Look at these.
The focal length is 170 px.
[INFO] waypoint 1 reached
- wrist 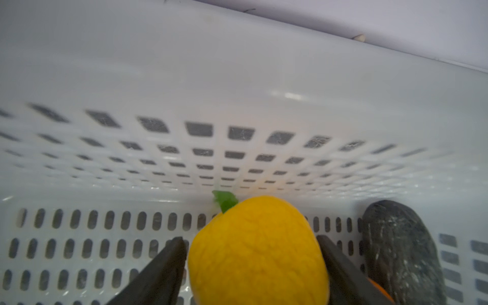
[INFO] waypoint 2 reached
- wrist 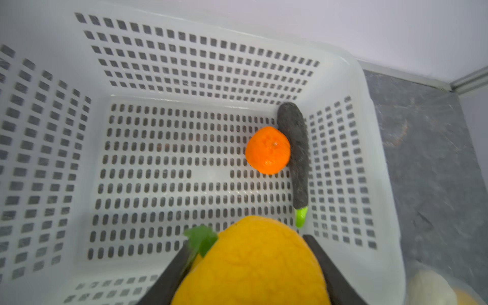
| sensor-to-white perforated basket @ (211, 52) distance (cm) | 18.9 |
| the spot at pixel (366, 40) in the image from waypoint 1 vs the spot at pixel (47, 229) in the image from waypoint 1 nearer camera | spot at pixel (47, 229) in the image from waypoint 1 |
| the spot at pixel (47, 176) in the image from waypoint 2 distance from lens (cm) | 16.2 |
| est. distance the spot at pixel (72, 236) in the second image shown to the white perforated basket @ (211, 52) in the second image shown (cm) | 23.1 |
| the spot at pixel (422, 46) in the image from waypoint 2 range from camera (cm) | 36.5 |
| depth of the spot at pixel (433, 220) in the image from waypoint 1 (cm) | 11.2 |
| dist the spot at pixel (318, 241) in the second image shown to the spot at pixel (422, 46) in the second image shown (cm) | 44.8 |
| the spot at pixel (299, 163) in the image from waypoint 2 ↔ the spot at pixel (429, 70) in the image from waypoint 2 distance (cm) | 47.6 |
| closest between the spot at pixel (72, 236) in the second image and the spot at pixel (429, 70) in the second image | spot at pixel (72, 236) in the second image |
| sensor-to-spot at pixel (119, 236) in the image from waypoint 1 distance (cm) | 10.6 |
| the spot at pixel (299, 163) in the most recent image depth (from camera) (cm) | 24.1 |
